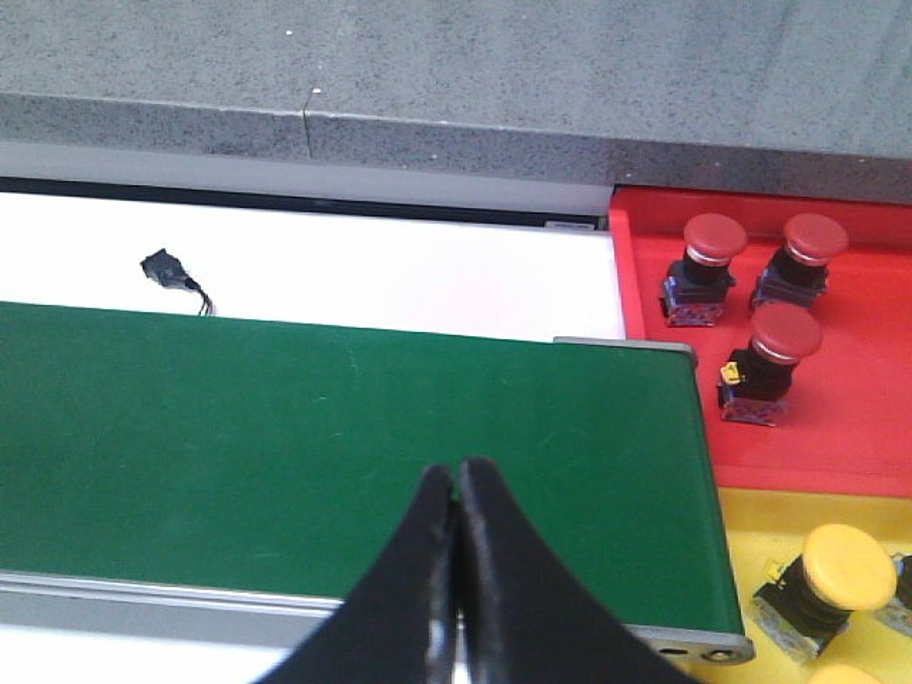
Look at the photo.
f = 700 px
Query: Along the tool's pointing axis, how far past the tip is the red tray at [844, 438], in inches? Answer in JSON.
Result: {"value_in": 11.2}
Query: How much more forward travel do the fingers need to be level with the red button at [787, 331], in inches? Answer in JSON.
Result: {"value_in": 10.5}
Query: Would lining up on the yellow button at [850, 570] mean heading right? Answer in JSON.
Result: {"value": true}
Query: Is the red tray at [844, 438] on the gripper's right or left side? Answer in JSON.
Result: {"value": "right"}
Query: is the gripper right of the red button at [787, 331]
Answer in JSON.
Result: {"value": false}
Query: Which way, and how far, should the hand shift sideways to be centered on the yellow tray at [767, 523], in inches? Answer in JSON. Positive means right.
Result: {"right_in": 6.6}
